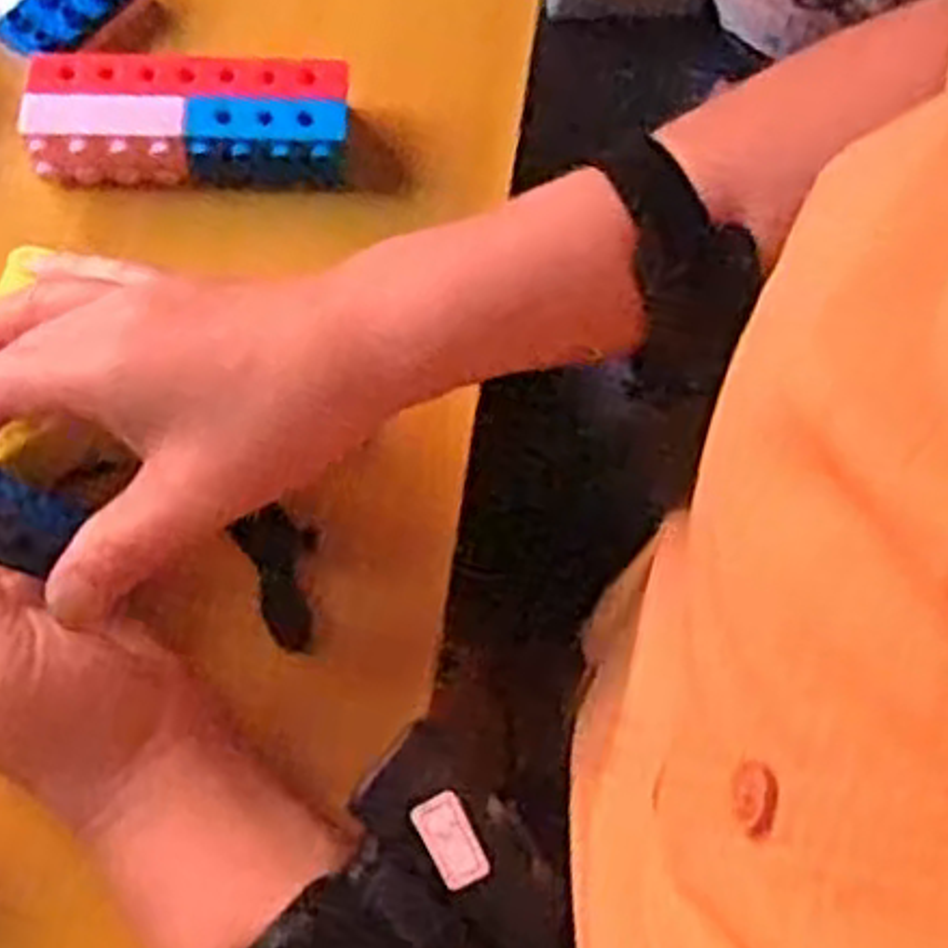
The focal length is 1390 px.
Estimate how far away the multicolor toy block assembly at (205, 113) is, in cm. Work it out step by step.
Endpoints: (17, 120), (351, 120)
Actual span ≈ 13.4 cm
Span in pixels = 351 − 17 = 334 px
Depth = focal length × actual span / span in pixels = 1390 × 13.4 / 334 = 55.8 cm
